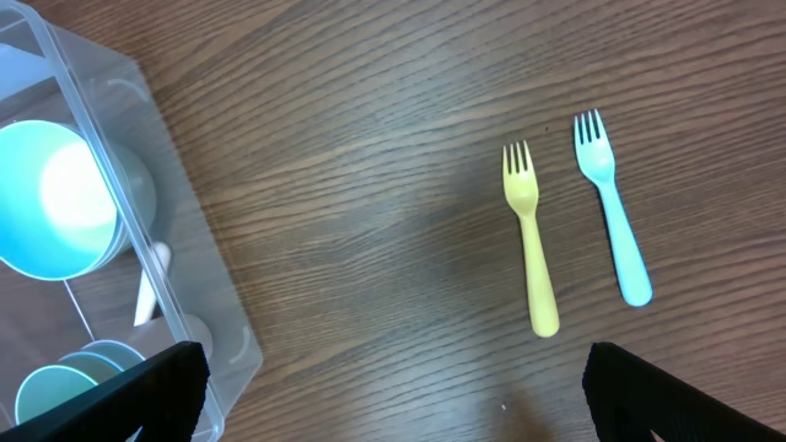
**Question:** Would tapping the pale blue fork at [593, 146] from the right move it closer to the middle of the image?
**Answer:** Yes.

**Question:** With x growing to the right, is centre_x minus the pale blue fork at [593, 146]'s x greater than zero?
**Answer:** No.

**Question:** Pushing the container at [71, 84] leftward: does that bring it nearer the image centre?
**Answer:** No.

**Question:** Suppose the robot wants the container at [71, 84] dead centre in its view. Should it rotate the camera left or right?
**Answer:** Left.

